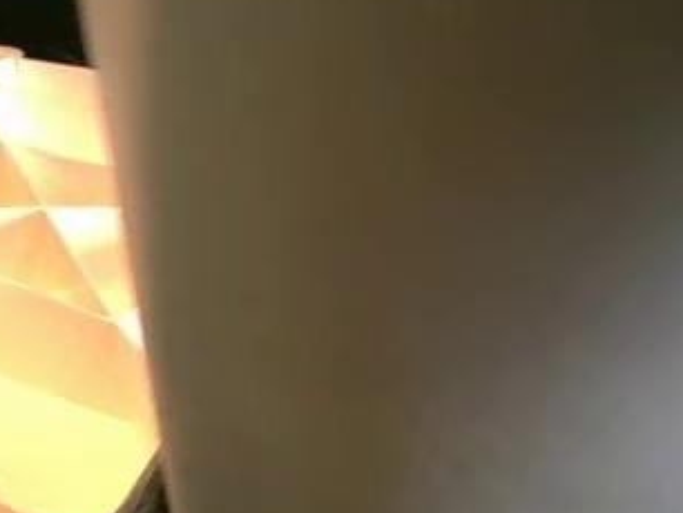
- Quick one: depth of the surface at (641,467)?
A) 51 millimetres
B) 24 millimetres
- A) 51 millimetres
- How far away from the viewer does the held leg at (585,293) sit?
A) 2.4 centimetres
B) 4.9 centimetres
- B) 4.9 centimetres
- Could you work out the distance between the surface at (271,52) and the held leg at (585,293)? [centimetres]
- 2.1 centimetres
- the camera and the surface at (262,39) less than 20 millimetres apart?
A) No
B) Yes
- A) No
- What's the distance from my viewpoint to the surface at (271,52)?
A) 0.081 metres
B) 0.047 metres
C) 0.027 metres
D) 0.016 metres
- B) 0.047 metres
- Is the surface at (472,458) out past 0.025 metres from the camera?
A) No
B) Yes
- B) Yes
